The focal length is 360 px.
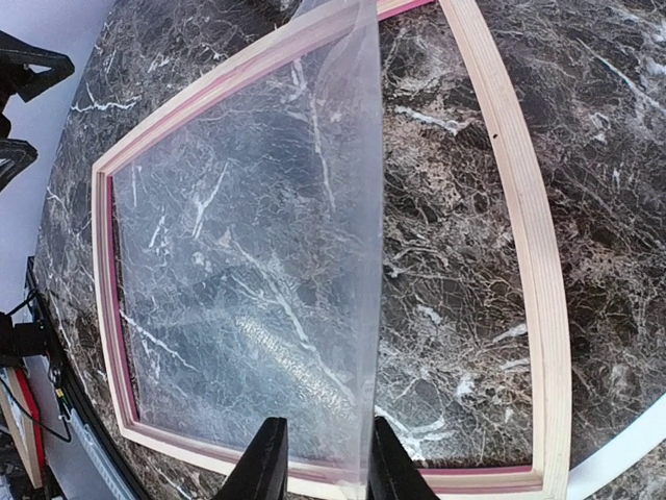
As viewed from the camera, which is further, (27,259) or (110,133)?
(27,259)

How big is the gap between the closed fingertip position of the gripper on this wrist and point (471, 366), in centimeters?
11.8

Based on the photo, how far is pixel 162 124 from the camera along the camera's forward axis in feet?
1.020

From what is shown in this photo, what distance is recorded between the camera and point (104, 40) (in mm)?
446

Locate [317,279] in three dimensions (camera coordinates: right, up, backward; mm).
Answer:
(-3, -18, -228)

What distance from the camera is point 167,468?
32.2 cm

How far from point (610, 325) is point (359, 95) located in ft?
0.661

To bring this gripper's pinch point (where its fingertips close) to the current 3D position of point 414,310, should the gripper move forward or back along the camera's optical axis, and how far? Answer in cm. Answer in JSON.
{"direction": "forward", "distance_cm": 10.2}

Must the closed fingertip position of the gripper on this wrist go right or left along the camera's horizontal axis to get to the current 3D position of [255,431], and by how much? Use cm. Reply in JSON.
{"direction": "left", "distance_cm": 5.4}

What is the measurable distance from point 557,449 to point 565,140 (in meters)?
0.165

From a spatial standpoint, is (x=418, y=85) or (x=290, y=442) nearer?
(x=418, y=85)

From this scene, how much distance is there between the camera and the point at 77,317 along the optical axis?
43.4cm

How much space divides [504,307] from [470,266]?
0.029m

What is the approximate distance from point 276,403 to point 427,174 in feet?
0.616

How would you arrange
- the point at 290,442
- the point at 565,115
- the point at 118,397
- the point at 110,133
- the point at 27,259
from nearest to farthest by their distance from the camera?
the point at 565,115 < the point at 290,442 < the point at 118,397 < the point at 110,133 < the point at 27,259

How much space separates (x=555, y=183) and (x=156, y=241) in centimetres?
32.7

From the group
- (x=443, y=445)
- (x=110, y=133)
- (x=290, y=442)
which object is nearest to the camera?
(x=443, y=445)

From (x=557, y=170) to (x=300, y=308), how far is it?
7.01 inches

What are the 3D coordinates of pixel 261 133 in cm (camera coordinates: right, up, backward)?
(-4.6, 8.8, -25.5)

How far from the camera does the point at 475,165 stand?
180 millimetres

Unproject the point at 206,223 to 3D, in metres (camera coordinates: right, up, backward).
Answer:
(-0.096, 0.023, -0.282)

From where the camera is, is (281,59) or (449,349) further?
(281,59)

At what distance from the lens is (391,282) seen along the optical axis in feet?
0.667

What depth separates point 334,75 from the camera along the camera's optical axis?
225 millimetres

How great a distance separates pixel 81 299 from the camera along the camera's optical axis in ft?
1.388

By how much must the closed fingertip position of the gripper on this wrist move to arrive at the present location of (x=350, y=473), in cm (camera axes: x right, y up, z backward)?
(1.8, -10.0, -11.8)

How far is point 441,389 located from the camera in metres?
0.186
